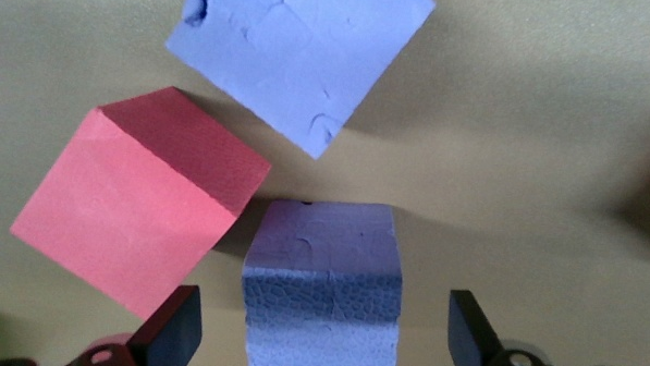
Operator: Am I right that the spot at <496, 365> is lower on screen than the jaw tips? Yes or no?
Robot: yes
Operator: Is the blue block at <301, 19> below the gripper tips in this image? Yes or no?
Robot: no
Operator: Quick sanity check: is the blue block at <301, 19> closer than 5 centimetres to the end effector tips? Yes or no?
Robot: no
